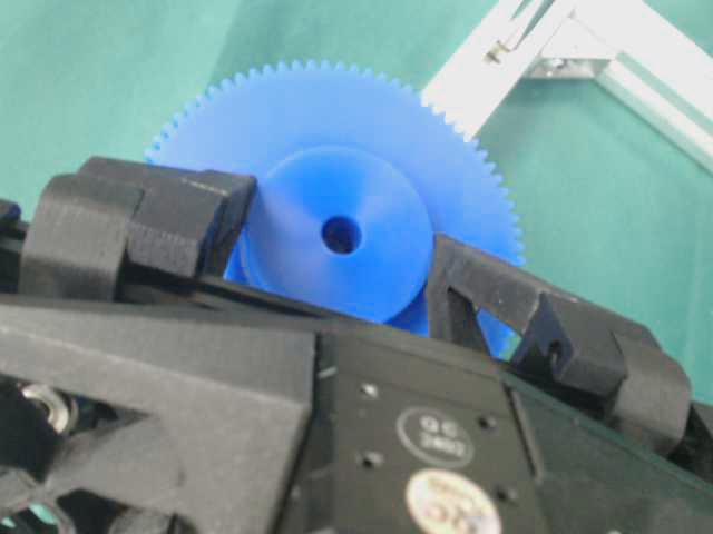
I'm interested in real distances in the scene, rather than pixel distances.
(1) Please determine how far apart the spot at (476, 111) and the spot at (643, 111) are.
Solution: 8.4 cm
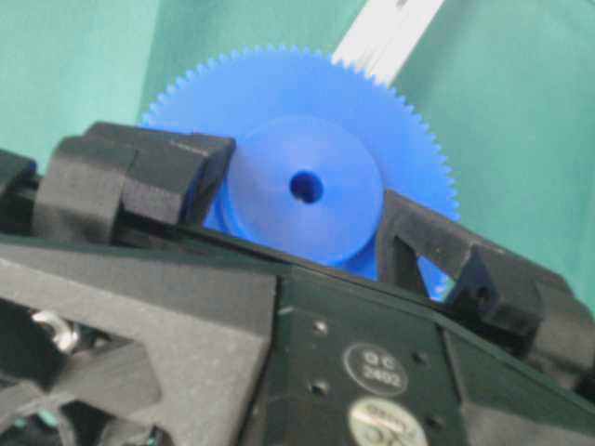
(2) Please determine how far apart the spot at (551, 106) and the spot at (298, 22) are.
Solution: 11.6 cm
